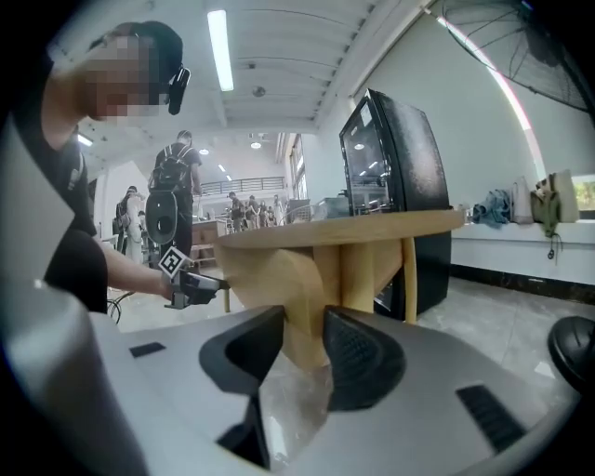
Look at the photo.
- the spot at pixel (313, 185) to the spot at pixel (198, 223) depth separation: 1.56 m
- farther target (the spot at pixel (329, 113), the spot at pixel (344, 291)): the spot at pixel (329, 113)
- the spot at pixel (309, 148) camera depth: 3.52 m
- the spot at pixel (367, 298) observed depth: 0.14 m
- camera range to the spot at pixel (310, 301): 0.09 m
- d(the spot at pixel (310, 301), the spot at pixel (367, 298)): 0.09 m
